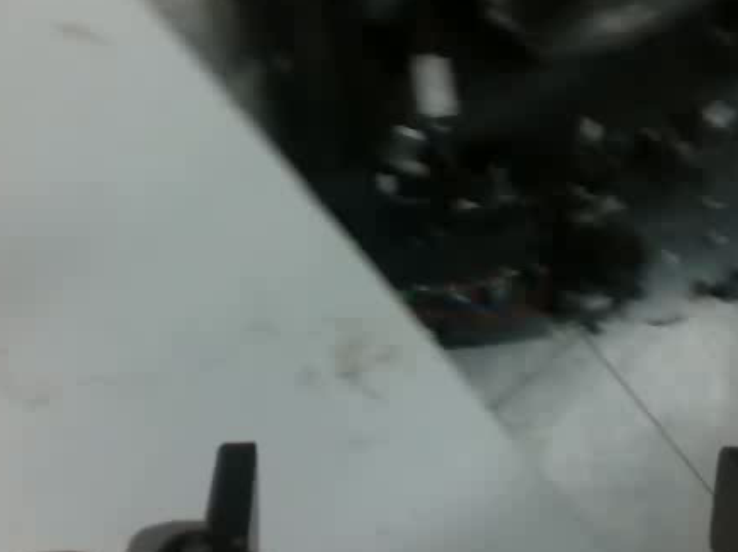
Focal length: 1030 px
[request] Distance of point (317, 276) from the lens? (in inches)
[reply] About 17.5 in from the camera.
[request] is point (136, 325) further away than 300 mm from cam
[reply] yes
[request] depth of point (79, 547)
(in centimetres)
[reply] Somewhere near 42.7 cm.
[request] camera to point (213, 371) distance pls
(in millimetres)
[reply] Estimated at 438 mm.
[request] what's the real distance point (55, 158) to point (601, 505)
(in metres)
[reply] ~1.097 m
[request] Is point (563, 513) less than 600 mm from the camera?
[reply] yes
